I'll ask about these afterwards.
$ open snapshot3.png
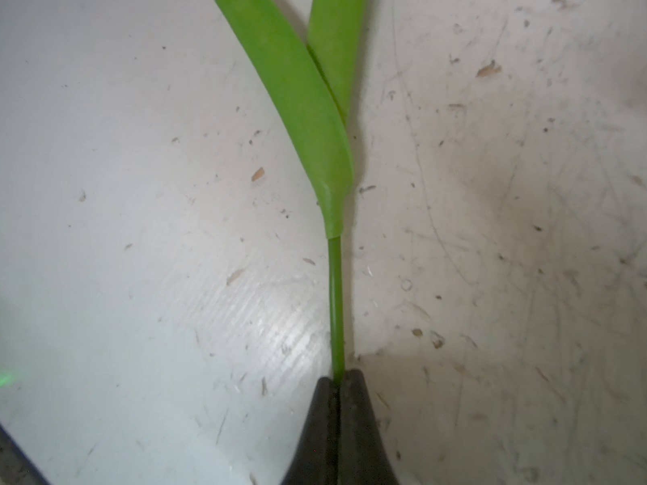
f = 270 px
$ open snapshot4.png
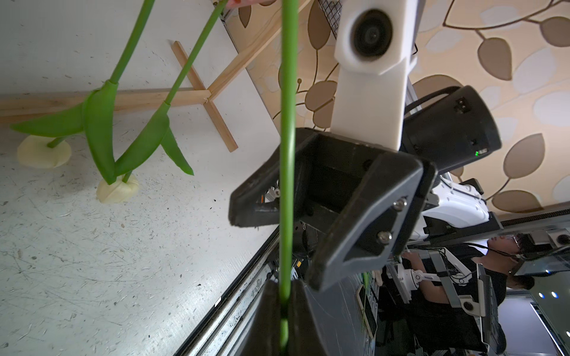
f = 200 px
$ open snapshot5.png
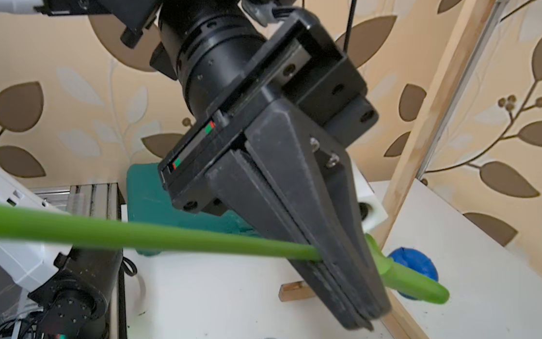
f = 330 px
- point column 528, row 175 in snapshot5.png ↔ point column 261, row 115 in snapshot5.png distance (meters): 0.748
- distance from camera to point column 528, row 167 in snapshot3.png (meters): 0.090
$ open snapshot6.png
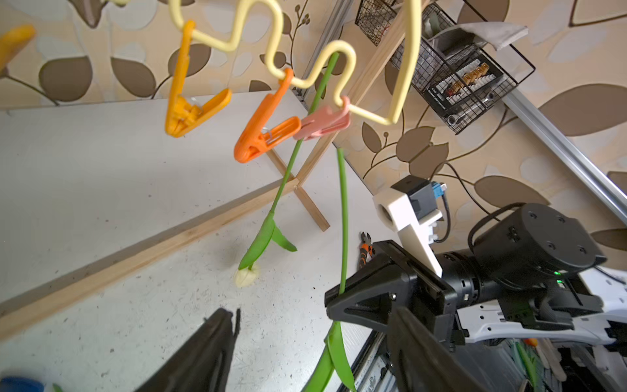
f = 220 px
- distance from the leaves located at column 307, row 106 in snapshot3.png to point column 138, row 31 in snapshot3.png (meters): 0.097
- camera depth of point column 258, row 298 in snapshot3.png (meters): 0.108
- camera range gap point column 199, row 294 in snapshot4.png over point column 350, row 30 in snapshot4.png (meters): 0.233
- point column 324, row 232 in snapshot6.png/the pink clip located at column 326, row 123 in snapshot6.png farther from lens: point column 324, row 232 in snapshot6.png
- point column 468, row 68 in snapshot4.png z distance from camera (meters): 0.525
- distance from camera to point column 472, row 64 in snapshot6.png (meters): 0.485
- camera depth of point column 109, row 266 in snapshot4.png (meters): 0.272
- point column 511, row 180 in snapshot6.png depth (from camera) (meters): 0.562
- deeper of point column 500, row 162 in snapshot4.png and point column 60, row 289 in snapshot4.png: point column 500, row 162 in snapshot4.png
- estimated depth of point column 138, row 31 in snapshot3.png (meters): 0.128
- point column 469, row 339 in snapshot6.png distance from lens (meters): 0.332
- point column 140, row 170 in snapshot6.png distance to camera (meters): 0.425
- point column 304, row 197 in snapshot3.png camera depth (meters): 0.106
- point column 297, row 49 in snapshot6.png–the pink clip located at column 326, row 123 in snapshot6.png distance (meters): 0.678
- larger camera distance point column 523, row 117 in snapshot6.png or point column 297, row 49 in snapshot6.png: point column 297, row 49 in snapshot6.png
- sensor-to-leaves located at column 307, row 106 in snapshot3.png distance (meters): 0.096
